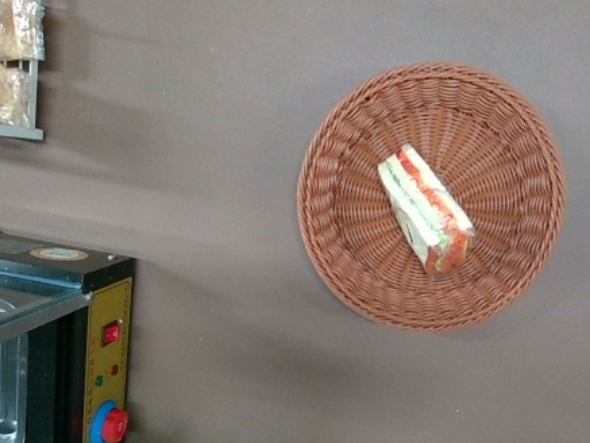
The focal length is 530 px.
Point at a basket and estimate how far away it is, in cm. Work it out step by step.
Position in the image: (346, 249)
Edges: (297, 197), (565, 197)
Size in pixels = 565 - 297 = 268 px
Actual size ≈ 29.3 cm
Depth = focal length · actual size / size in pixels = 530 · 29.3 / 268 = 57.9 cm
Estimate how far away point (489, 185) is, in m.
0.609
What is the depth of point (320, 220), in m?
0.609
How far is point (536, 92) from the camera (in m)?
0.594
